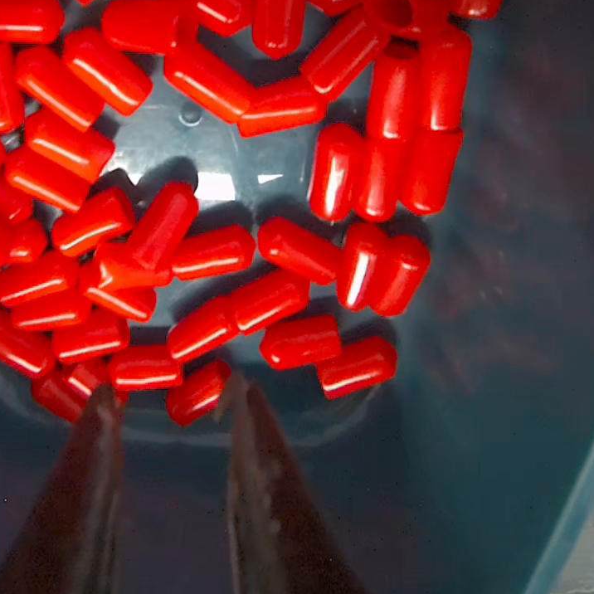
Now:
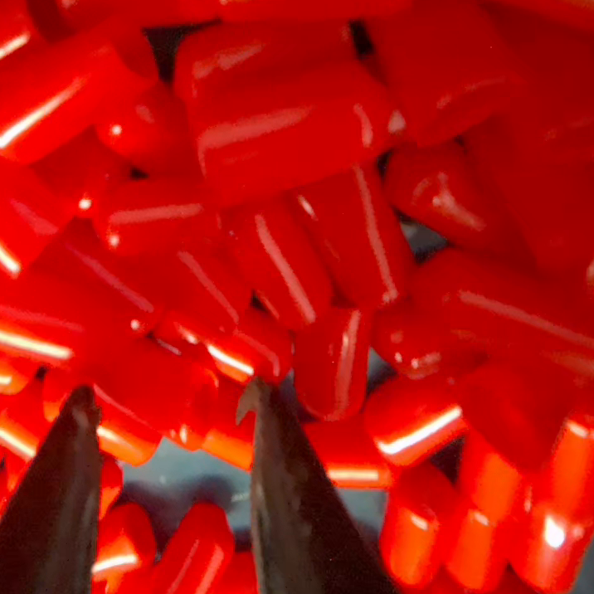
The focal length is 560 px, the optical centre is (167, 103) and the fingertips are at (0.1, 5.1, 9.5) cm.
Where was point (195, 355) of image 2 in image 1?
out of view
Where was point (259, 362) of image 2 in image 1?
[228, 11]
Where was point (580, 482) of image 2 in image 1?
[444, 100]
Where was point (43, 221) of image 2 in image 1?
out of view
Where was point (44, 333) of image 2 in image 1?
out of view
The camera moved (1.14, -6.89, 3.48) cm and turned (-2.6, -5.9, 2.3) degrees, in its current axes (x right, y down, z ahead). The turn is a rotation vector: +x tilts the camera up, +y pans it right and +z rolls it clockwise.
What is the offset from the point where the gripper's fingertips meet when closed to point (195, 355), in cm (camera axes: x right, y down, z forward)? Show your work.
In image 1: out of view, so can't triangulate
Depth by eye ≈ 9.4 cm
Right of the camera ≈ 0.5 cm
Down from the camera ≈ 4.0 cm
From the fingertips = (right, down, depth) − fingertips = (0.5, 4.0, 9.4) − (0.1, 5.1, 9.5) = (0.4, -1.1, -0.1) cm
If I closed now, would that point be between the fingertips? maybe
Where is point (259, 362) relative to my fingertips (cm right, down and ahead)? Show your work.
In image 1: (228, 11)
Lens distortion: small
With the camera's turn undone = (228, 11) rotated by (2.6, 5.9, -2.3) degrees = (284, -21)
Disparity in y = -21 − 362 = -383 px
Pixels from centre = -21 − 103 = -124 px
Depth = (focal length × move down − pixels from centre × move ahead) ÷ disparity = (560 × (-6.89) − (-124) × 3.48) ÷ (-383) = (-3858.4 − (-431.52)) ÷ (-383) = -3426.88 ÷ (-383) = 8.9 cm
Right of the camera ≈ 1.5 cm
Down from the camera ≈ 3.9 cm
From the fingertips = (right, down, depth) − fingertips = (1.5, 3.9, 8.9) − (0.1, 5.1, 9.5) = (1.4, -1.2, -0.6) cm
If I closed now, would that point be between the fingertips? maybe
